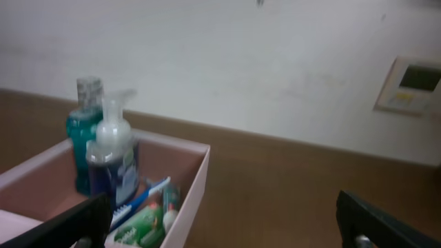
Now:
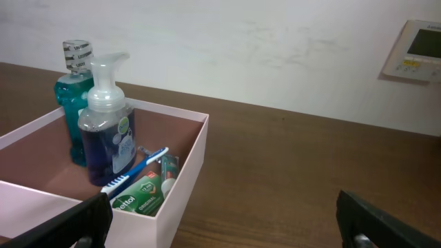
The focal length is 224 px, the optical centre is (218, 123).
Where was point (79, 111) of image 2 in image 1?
[87, 142]
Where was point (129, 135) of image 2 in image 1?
[133, 166]
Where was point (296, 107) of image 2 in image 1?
[296, 137]
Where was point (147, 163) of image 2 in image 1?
[149, 193]
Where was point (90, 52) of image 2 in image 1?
[101, 87]
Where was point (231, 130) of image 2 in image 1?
[232, 160]
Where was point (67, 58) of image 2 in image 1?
[79, 94]
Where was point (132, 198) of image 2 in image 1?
[134, 229]
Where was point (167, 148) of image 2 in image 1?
[169, 177]
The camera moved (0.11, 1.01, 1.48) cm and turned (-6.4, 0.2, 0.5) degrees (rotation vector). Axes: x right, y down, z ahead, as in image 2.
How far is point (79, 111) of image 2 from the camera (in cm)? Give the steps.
In image 1: (87, 142)
Lens distortion: small
Corrected for the turn = (87, 142) rotated by (6.4, -0.2, -0.5) degrees = (86, 118)
Shift in x = 86 - 79 = 7 px, too small to triangulate
Depth: about 28.0 cm
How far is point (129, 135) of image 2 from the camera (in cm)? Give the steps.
In image 1: (133, 166)
Lens distortion: small
Corrected for the turn = (133, 166) rotated by (6.4, -0.2, -0.5) degrees = (134, 141)
Shift in y = 141 - 135 = 6 px, too small to triangulate
Depth: about 31.8 cm
